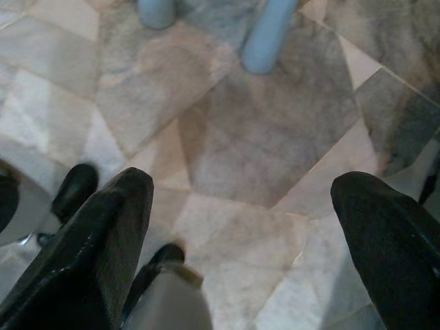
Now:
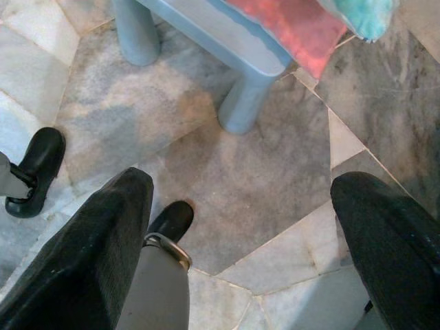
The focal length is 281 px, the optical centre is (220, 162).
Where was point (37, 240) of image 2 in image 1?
hidden
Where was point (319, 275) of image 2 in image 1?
hidden
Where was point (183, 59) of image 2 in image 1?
[198, 16]
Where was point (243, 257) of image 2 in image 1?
[293, 186]
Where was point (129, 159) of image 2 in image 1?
[168, 116]
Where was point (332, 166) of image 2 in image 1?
[355, 88]
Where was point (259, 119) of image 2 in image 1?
[280, 57]
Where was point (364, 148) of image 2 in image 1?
[380, 67]
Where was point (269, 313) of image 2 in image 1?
[327, 234]
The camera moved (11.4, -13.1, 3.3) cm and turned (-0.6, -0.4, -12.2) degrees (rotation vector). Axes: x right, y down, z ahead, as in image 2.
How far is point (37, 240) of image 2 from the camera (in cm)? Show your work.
Match in image 1: hidden, so can't triangulate
Estimated depth ≈ 58.7 cm
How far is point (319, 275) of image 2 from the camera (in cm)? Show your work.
Match in image 1: hidden, so can't triangulate
Estimated depth ≈ 66.9 cm
